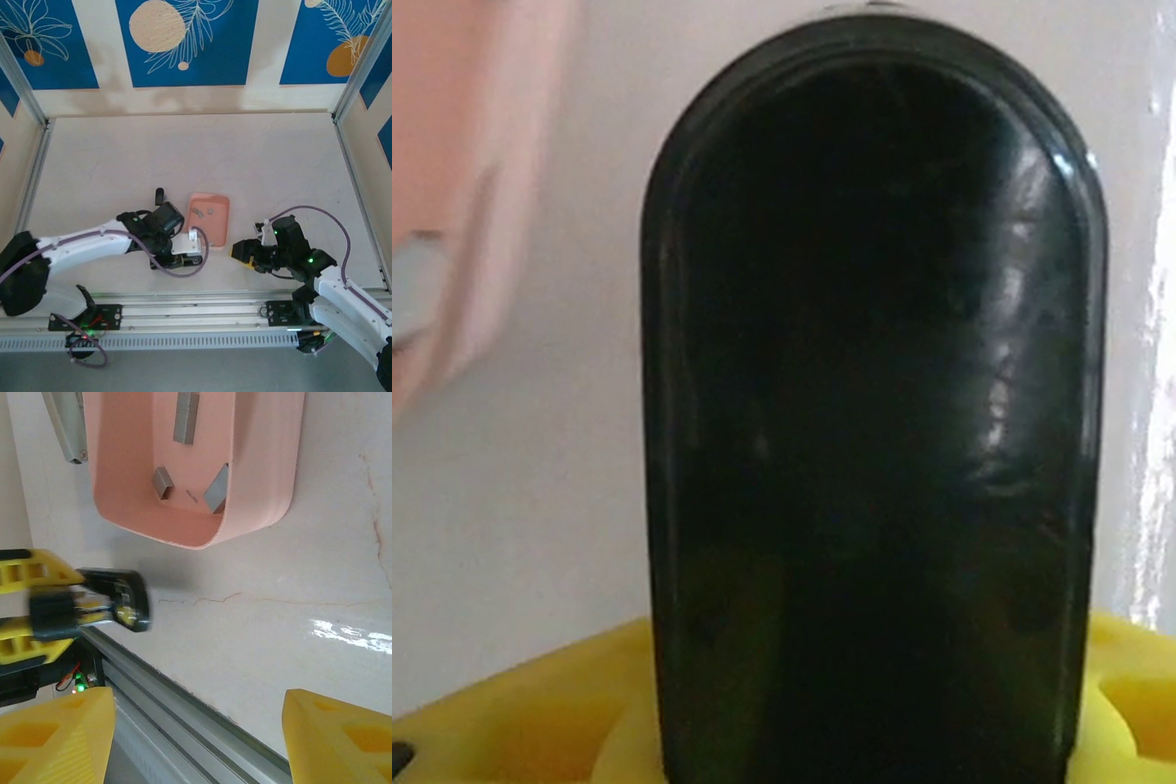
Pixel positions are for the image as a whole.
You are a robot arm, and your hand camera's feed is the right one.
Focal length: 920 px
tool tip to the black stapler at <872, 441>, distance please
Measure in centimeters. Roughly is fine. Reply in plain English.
My estimate: 5 cm.
